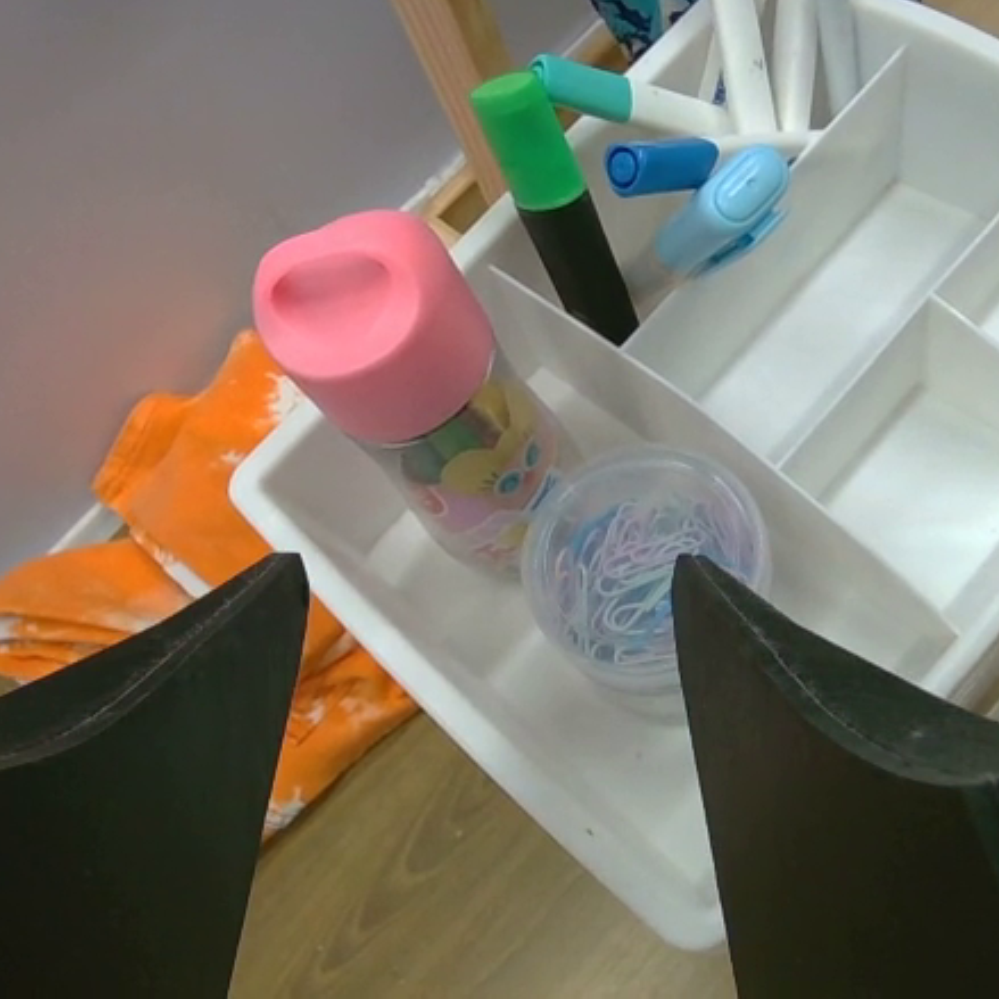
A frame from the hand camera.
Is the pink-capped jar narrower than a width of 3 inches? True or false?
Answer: True.
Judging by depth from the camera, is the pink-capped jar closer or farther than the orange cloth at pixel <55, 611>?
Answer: Closer.
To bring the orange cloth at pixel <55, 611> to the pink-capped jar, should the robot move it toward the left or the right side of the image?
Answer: Right.
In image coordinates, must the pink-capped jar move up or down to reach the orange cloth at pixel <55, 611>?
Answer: Down.
